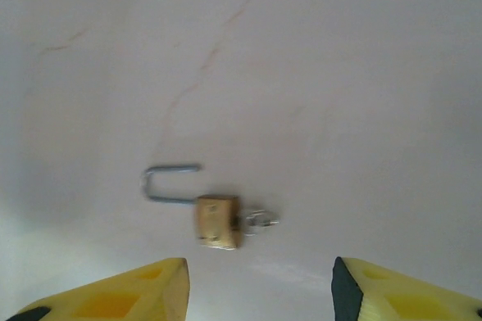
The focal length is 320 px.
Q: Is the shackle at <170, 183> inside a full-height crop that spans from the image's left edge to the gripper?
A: yes
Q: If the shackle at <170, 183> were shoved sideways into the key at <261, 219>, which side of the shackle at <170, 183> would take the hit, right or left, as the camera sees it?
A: right
